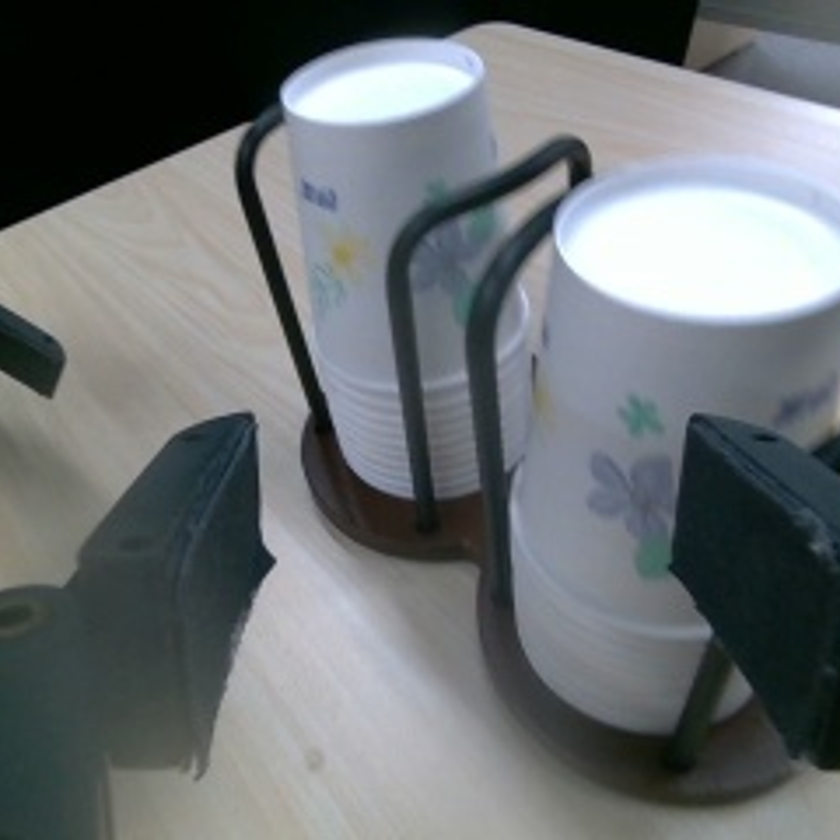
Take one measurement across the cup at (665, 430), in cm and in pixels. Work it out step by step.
Actual span ≈ 13.5 cm
Opposite edges: (597, 711), (732, 160)
Span in the image = √((732 − 597)² + (711 − 160)²) = 567 px
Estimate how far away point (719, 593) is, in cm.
9.1
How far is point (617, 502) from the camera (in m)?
0.148
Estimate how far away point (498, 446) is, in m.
0.180
